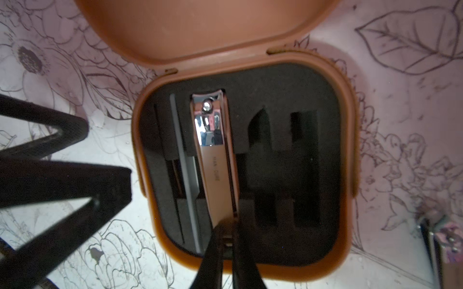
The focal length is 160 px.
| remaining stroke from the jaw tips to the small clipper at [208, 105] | 1.7 centimeters. |
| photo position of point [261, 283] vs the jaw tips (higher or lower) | Lower. |
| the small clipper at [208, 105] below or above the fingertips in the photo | Above. |
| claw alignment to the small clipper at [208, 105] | Left by 1.1 centimeters, up by 6.6 centimeters. |
